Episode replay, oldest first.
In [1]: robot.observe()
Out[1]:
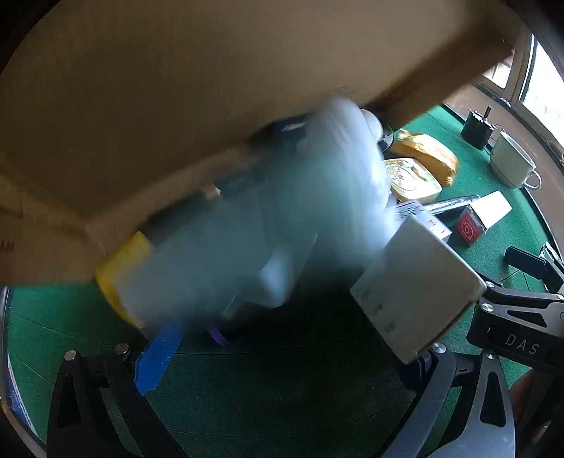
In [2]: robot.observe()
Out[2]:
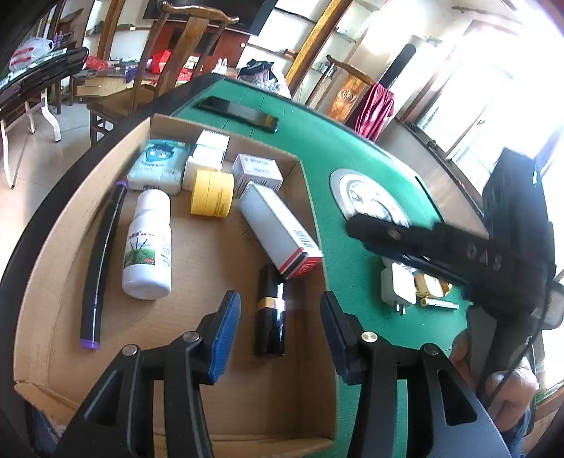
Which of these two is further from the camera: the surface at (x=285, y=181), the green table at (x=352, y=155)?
The green table at (x=352, y=155).
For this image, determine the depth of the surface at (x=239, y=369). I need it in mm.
Approximately 125 millimeters.
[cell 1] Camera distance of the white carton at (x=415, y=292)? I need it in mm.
Approximately 68 millimeters.
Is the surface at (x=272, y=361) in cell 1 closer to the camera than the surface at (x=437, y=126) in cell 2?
Yes.
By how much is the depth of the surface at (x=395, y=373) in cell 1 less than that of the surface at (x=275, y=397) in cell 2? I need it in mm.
30 millimeters.
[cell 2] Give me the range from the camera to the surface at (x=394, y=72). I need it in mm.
Approximately 1246 millimeters.
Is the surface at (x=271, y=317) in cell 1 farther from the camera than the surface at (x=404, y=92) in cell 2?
No.
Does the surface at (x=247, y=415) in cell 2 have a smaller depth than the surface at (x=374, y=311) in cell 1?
No.
